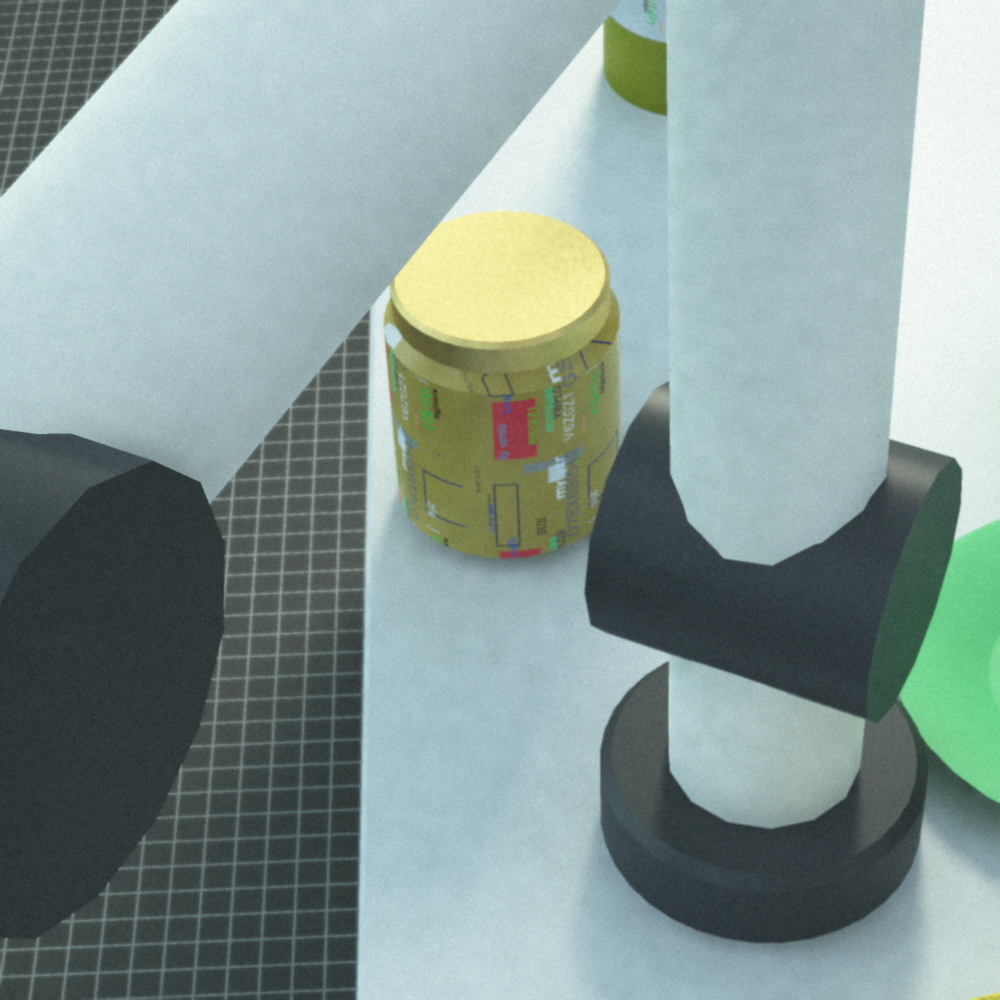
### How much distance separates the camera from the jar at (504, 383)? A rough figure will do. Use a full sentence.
In camera coordinates, the jar at (504, 383) has a depth of 86 cm.

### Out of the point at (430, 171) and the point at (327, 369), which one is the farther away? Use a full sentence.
In this photo, of the point at (430, 171) and the point at (327, 369), the more distant one is the point at (327, 369).

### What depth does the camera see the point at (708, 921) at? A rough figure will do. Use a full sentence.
The point at (708, 921) is at a depth of 79 cm.

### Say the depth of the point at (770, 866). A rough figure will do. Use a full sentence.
Looking through the camera, the point at (770, 866) is about 77 cm away.

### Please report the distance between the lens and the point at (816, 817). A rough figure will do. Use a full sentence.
The z-distance from the camera to the point at (816, 817) is 78 cm.

